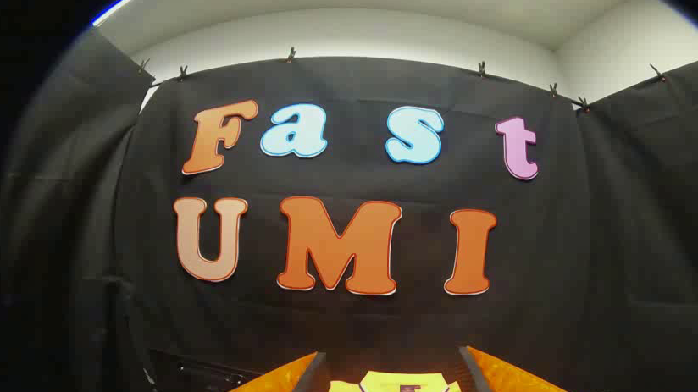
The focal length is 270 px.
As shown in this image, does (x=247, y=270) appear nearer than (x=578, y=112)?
Yes

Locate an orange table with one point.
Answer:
(523,389)

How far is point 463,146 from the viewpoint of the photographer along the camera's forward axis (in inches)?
35.40

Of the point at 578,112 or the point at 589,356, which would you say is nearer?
the point at 589,356

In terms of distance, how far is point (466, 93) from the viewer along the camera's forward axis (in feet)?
3.193

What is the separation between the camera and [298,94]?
0.989 metres

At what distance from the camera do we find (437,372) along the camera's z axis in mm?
694

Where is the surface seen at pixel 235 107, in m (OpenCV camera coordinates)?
(-0.468, -0.422, 0.987)

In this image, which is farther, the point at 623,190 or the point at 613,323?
the point at 623,190

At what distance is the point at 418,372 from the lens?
0.700 metres

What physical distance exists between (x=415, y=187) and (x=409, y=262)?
27.2cm

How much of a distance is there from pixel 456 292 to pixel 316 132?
77.3 cm

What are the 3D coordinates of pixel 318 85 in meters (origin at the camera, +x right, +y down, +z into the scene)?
(-0.138, -0.509, 0.998)

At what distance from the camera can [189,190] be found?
2.963ft

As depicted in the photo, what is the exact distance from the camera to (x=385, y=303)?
77.1cm

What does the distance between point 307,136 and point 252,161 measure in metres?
0.214

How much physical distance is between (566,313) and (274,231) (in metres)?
1.132

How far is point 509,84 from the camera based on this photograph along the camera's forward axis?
3.275ft
